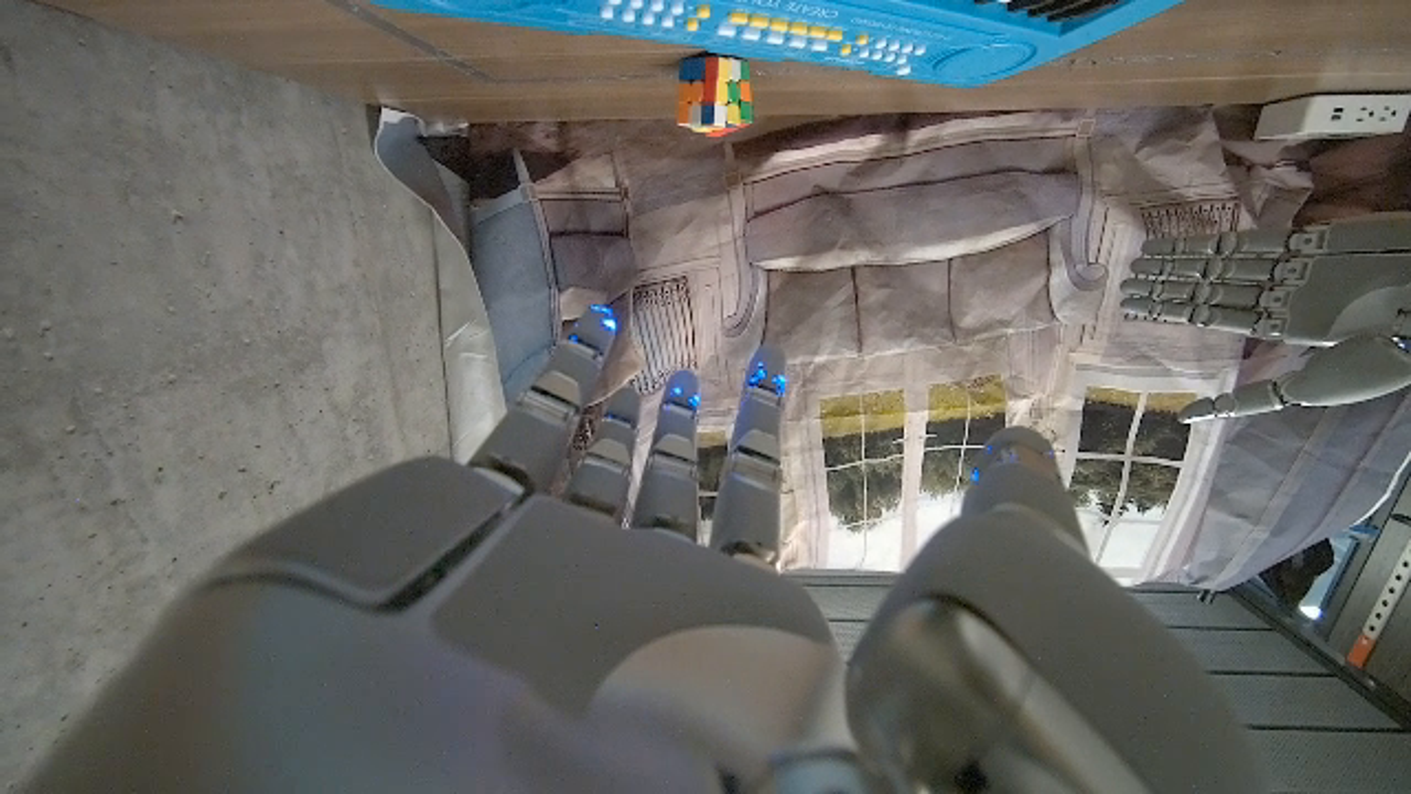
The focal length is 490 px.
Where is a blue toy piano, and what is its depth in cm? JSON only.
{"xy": [953, 43], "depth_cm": 31.3}
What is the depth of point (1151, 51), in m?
0.50
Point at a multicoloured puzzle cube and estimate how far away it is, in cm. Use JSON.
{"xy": [713, 100], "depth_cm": 48.4}
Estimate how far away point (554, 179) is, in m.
0.85
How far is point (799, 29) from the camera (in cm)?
27.7
